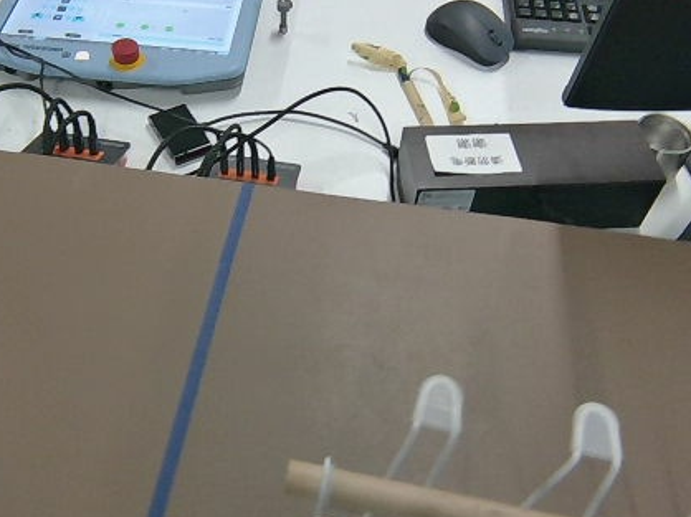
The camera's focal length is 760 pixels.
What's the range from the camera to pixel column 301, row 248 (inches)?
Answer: Maybe 22.9 in.
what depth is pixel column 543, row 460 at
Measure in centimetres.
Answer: 49.4 cm.
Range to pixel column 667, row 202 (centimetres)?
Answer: Estimated at 77.6 cm.
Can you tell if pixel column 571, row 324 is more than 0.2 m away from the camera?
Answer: Yes
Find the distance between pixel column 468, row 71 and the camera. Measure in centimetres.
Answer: It's about 87.8 cm away.
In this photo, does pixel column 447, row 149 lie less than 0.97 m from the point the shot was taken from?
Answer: Yes
